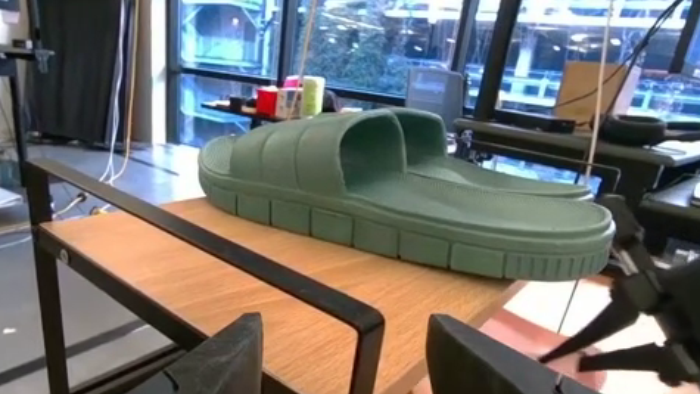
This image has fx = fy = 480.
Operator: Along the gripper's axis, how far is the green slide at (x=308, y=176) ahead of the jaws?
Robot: 5.2 in
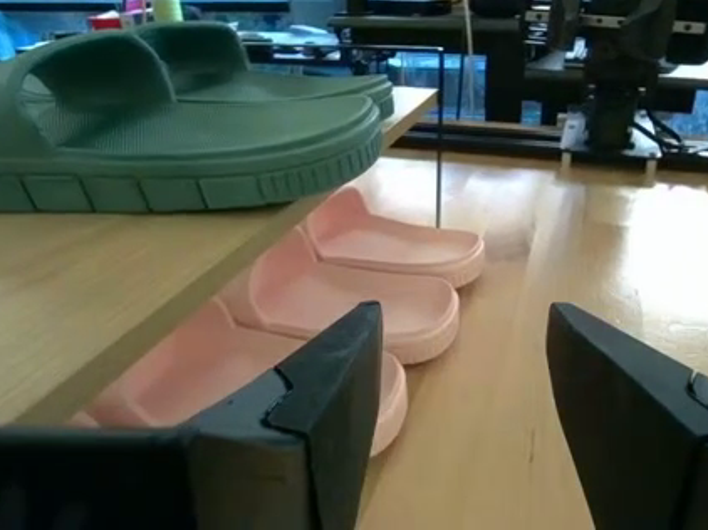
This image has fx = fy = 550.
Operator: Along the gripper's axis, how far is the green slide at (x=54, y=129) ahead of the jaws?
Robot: 4.9 in
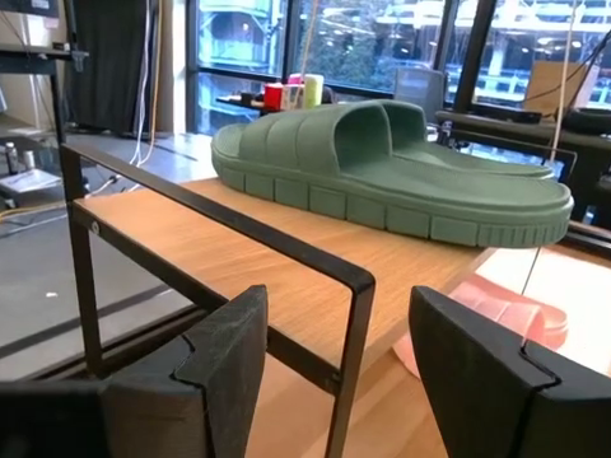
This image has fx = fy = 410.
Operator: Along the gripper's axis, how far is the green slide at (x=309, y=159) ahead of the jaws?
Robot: 5.2 in
